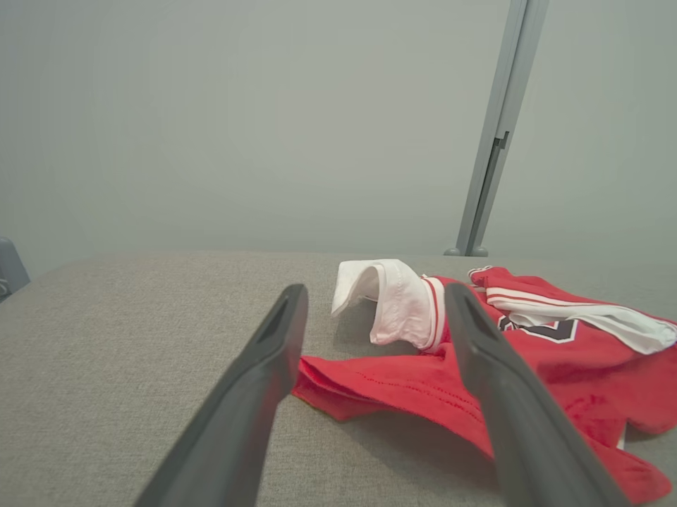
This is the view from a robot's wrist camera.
(1) Depth ordering question: the surface at <560, 299> in front of the surface at <255, 438> relative to the camera? (yes/no)
Solution: no
(2) nearer the camera? the surface at <75, 304> or the surface at <340, 143>
Solution: the surface at <75, 304>
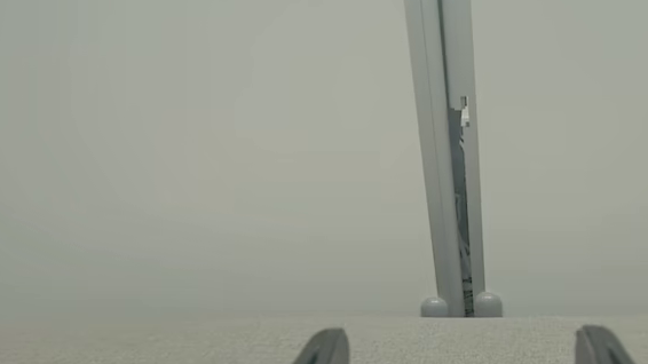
(3) Depth ordering question: the surface at <26, 210> in front of the surface at <420, 167> relative to the camera? (yes/no)
Solution: no
(4) nearer the camera? the surface at <208, 52> or the surface at <605, 121>
Solution: the surface at <605, 121>
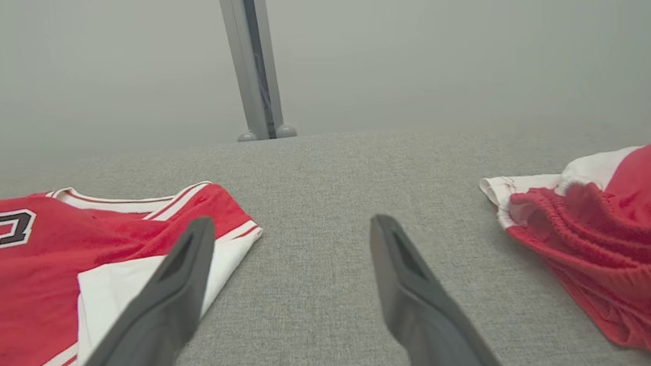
(5) Depth ordering question: the surface at <401, 305> in front of the surface at <300, 226> relative to the camera? (yes/no)
Solution: yes
(6) nearer the camera? the surface at <322, 14> or the surface at <602, 112>
Solution: the surface at <322, 14>
